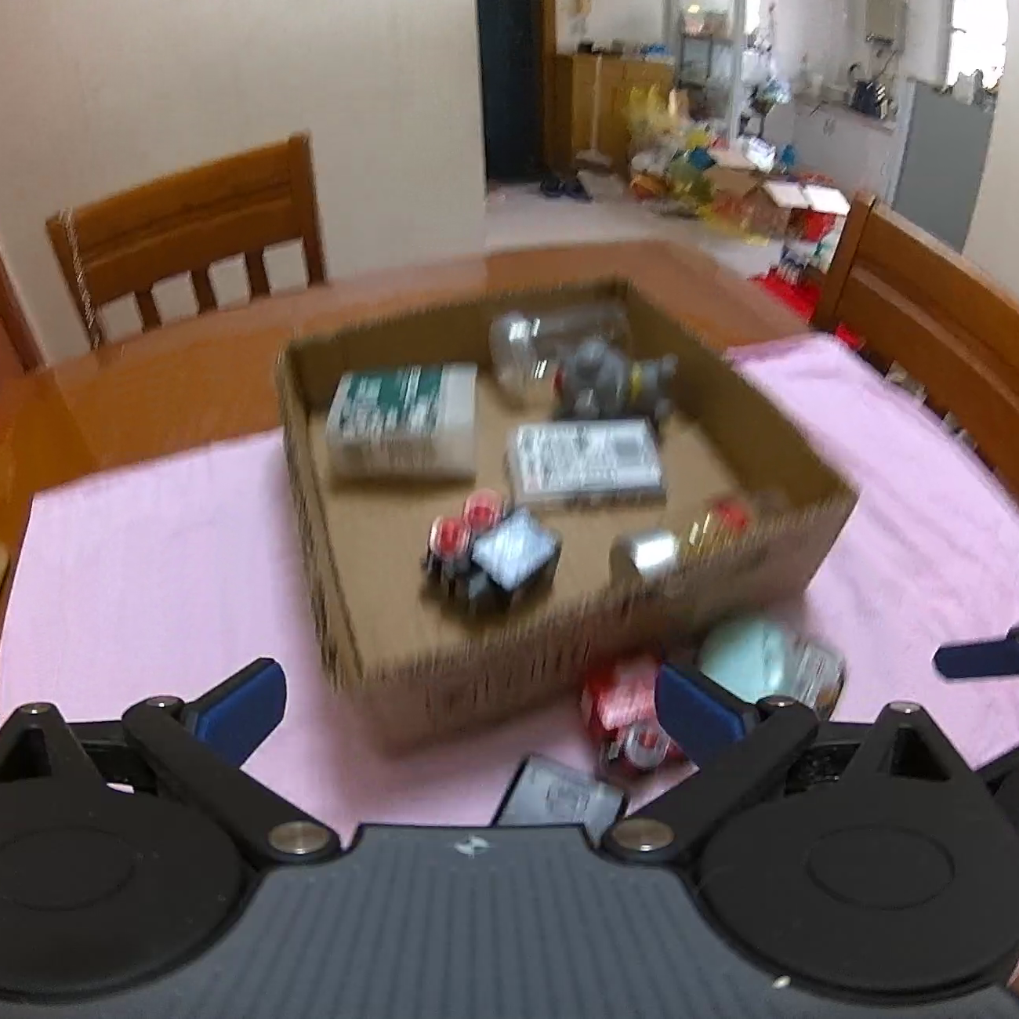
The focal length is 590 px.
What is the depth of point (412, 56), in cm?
144.1
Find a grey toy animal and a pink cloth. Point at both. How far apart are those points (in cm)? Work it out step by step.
Grey toy animal: pixel (601, 383), depth ~ 32.6 cm
Pink cloth: pixel (157, 578), depth ~ 31.1 cm
Offset in the image plane ~ 28.6 cm
Depth offset = 32.6 - 31.1 = 1.5 cm
Straight-line distance = sqrt(offset in the image plane**2 + depth offset**2) = sqrt(28.6**2 + 1.5**2) = 28.6 cm
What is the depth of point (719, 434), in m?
0.333
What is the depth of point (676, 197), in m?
2.901
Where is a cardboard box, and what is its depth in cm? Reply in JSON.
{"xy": [427, 673], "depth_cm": 19.4}
